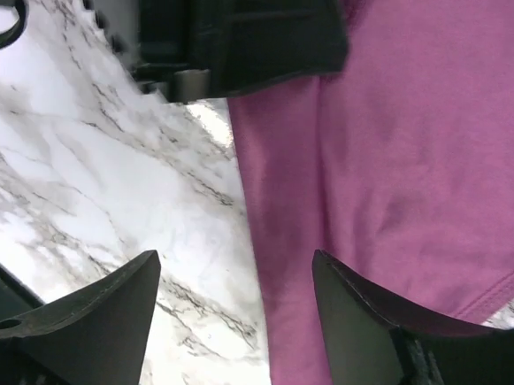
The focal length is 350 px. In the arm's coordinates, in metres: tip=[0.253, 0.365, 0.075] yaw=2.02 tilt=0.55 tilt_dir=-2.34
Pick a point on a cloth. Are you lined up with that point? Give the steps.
Cloth: pixel (389, 165)
Going straight down, the gripper lands at: (258, 214)
Error right in the image ≈ 0.069 m
Error up in the image ≈ 0.031 m
Image right, in the arm's axes = (cos(yaw), sin(yaw)) = (cos(2.02), sin(2.02)) = (-0.434, 0.901)
Image up, in the arm's axes = (-sin(yaw), cos(yaw)) = (-0.901, -0.434)
Move = error right × image right + error up × image up = 0.069 × (-0.434, 0.901) + 0.031 × (-0.901, -0.434) = (-0.058, 0.049) m
Goal = tip + move = (0.253, 0.365) + (-0.058, 0.049) = (0.195, 0.414) m
Length of the move = √((-0.058)² + 0.049²) = 0.076 m
Lined up (within 0.02 m)? 0.076 ≥ 0.02, so no
